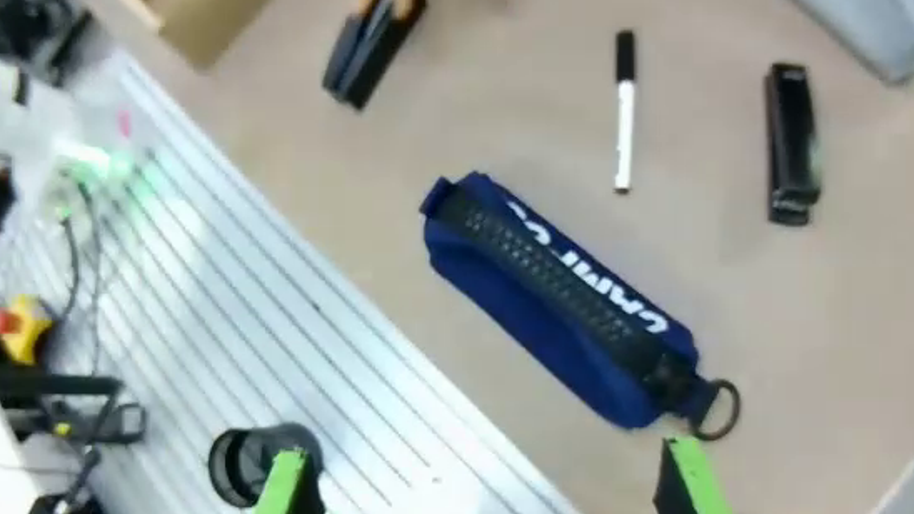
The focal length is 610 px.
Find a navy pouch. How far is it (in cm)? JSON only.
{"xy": [561, 294], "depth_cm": 36.2}
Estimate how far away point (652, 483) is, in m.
0.41
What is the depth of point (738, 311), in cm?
41.0
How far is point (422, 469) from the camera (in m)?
0.61
